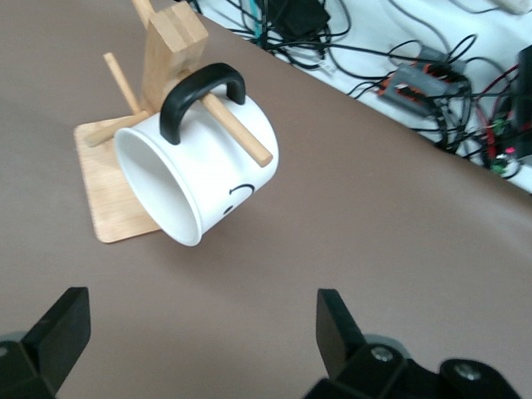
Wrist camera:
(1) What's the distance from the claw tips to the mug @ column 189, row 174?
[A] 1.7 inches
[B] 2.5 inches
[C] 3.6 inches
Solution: C
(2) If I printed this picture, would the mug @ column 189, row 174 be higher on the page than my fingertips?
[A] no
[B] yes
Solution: B
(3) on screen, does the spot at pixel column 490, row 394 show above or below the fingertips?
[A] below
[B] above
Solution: A
